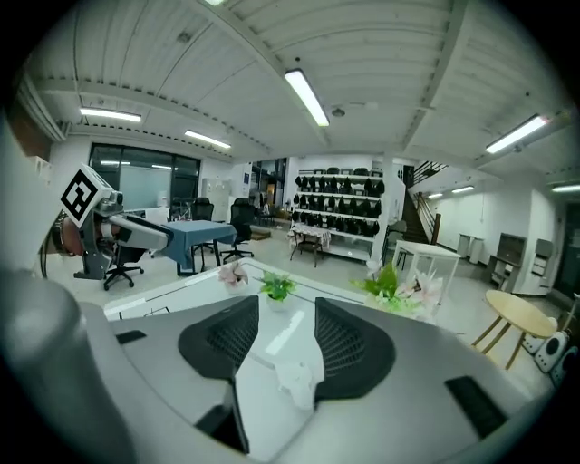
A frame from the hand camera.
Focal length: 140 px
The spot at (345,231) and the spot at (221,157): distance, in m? Around 4.820 m.
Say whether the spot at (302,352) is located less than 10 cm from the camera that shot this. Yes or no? No.
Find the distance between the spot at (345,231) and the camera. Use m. Approximately 2.962 m.
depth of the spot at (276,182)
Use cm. About 601.6 cm.
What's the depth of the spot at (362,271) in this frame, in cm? I'd estimate 246.1 cm.
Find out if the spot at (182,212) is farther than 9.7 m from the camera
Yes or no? No.
